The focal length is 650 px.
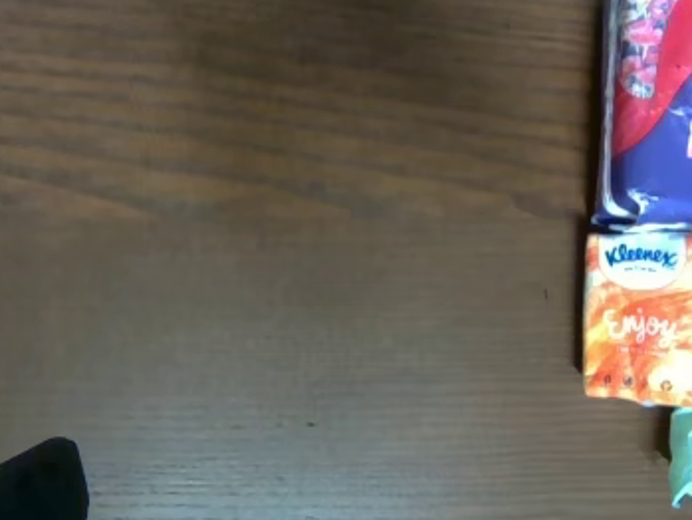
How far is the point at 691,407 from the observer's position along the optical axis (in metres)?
0.27

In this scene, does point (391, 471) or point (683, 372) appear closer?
point (683, 372)

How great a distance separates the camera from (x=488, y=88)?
306 mm

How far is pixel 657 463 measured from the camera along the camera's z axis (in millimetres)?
301

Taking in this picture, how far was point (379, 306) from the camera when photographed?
0.966 ft

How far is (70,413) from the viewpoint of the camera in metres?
0.28

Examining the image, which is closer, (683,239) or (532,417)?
(683,239)

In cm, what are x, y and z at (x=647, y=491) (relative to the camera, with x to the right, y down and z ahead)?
(14.5, 11.1, 30.0)

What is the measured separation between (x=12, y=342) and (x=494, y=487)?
0.22 meters

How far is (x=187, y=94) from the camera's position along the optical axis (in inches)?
11.53

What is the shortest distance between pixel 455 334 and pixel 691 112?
138 mm

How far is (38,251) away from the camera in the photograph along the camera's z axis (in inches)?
11.15

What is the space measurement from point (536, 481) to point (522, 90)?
18.6 cm

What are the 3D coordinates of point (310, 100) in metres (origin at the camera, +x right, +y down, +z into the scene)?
(-0.016, -0.074, 0.298)

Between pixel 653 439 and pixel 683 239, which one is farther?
pixel 653 439

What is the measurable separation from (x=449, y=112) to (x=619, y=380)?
0.474 ft

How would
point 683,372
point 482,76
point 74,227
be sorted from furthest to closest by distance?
point 482,76 > point 74,227 > point 683,372

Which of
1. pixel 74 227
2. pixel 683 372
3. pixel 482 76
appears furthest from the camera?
pixel 482 76

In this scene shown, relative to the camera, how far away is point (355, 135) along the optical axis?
0.979 feet

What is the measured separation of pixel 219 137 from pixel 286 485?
157 millimetres

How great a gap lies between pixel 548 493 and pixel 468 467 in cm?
4.0

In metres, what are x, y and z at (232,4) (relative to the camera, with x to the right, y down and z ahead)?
(-0.051, -0.117, 0.297)

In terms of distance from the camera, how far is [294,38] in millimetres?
299
